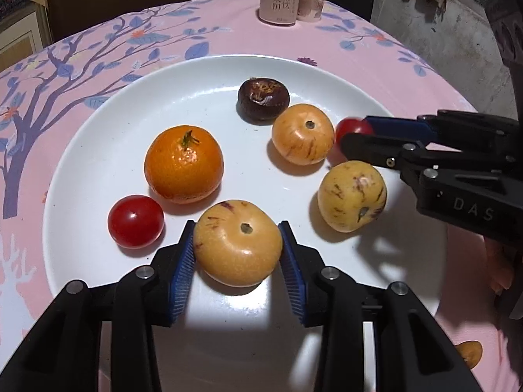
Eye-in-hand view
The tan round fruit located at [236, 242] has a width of 4 centimeters.
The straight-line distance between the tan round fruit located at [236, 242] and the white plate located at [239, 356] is 6 centimeters.
